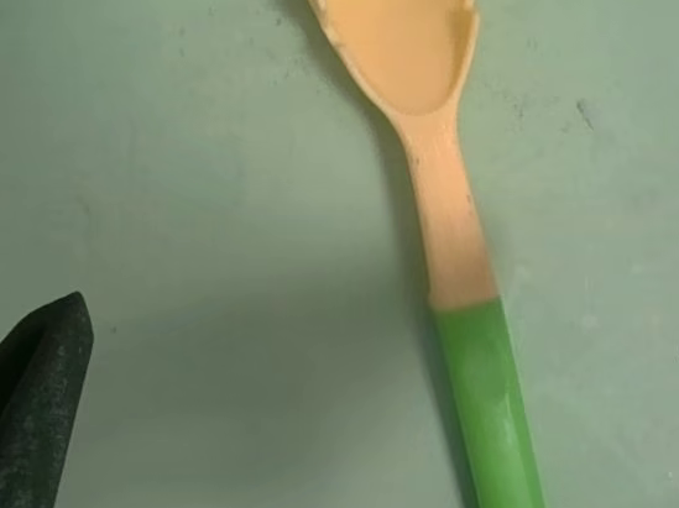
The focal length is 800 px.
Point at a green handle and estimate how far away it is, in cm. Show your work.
Position in the image: (471, 329)
Edges: (471, 471), (534, 457)
Size in pixels = sqrt((534 - 471)**2 + (471 - 457)**2) = 65 px
True size ~ 1.4 cm
Depth = focal length * true size / size in pixels = 800 * 1.4 / 65 = 17.2 cm
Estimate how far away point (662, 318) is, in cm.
18.2
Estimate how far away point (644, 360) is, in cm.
18.3
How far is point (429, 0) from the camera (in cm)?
15.9
